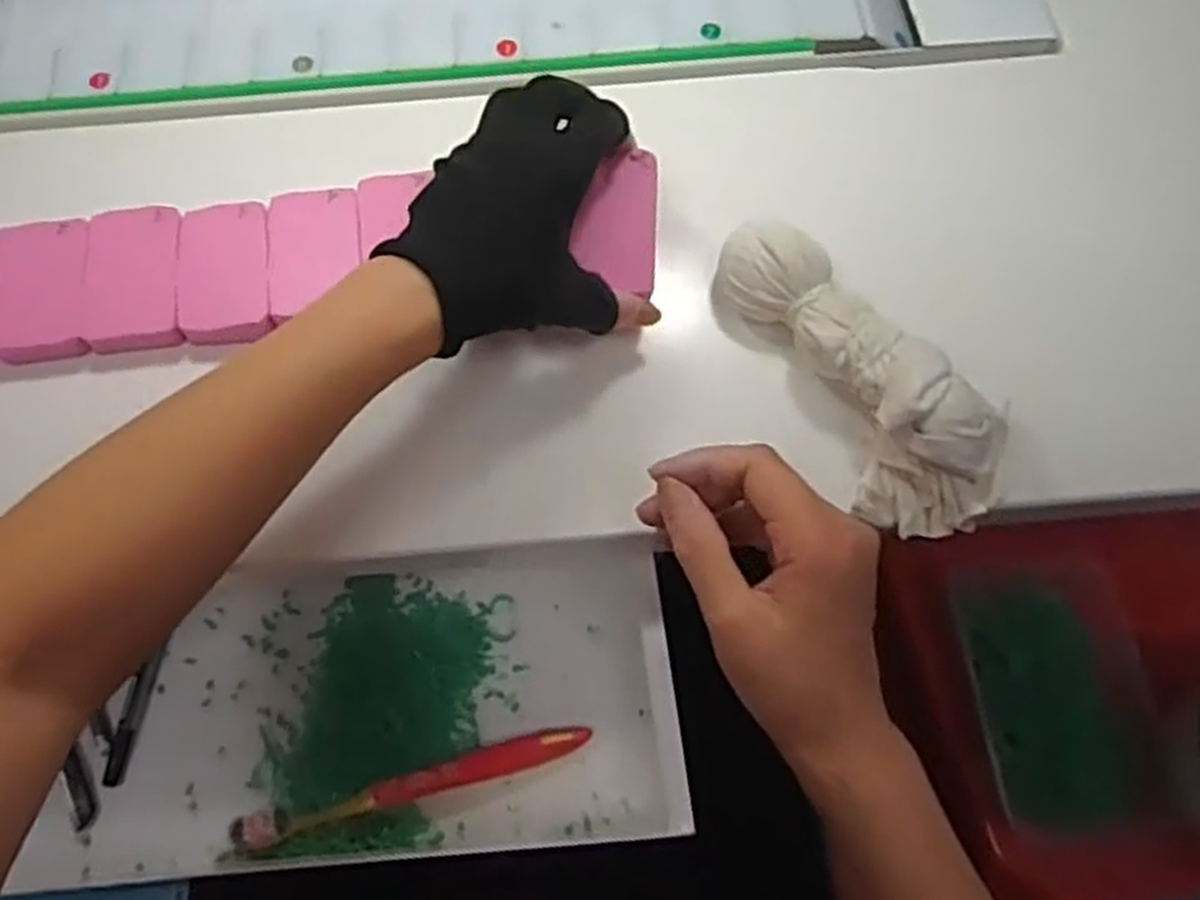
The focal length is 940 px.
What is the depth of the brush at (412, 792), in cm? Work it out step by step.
Edges: (230, 841), (592, 734)
Actual size parallel to the image plane ≈ 19.2 cm
Size in pixels = √((592 - 230)² + (841 - 734)²) = 377 px
Depth = focal length · actual size / size in pixels = 940 · 19.2 / 377 = 47.9 cm
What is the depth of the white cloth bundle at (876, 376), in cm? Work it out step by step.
Edges: (724, 244), (980, 519)
Actual size parallel to the image plane ≈ 17.0 cm
Size in pixels = √((980 - 724)² + (519 - 244)²) = 376 px
Depth = focal length · actual size / size in pixels = 940 · 17.0 / 376 = 42.5 cm
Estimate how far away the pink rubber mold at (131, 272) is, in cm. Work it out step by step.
Edges: (130, 209), (129, 352)
Actual size parallel to the image plane ≈ 7.1 cm
Size in pixels = √((130 - 129)² + (352 - 209)²) = 143 px
Depth = focal length · actual size / size in pixels = 940 · 7.1 / 143 = 46.7 cm
